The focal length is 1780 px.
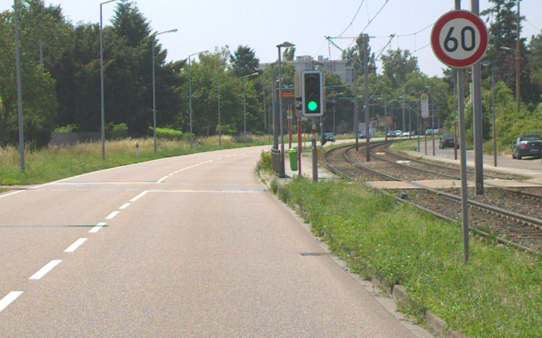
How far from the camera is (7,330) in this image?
13.3 metres

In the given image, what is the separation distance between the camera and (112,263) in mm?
20228

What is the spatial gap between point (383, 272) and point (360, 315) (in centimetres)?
403

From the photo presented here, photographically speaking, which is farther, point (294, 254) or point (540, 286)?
point (294, 254)

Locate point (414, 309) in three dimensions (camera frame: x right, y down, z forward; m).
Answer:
(1.22, 1.19, 15.23)

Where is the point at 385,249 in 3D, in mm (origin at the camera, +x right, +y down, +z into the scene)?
(1294, 908, 20175)

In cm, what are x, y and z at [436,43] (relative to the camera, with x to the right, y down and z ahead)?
(168, -127, 1817)

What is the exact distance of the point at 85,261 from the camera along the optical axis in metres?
20.5

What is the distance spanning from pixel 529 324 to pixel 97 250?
11.6 meters

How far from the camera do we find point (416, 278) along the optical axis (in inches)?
659

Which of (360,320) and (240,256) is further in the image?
(240,256)

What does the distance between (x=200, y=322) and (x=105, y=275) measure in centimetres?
466

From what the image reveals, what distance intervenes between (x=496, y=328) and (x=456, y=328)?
1048 mm

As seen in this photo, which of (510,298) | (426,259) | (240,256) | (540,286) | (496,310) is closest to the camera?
(496,310)

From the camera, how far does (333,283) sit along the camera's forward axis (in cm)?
1780

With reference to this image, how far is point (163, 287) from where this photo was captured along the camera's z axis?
56.4 ft

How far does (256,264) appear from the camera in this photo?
20.4 metres

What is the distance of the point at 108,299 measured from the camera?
1598 cm

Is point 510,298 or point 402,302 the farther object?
point 402,302

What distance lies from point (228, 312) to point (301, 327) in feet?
3.99

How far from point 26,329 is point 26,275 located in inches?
204

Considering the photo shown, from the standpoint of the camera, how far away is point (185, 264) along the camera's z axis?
20.4 m

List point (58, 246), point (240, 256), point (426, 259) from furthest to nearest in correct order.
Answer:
point (58, 246)
point (240, 256)
point (426, 259)
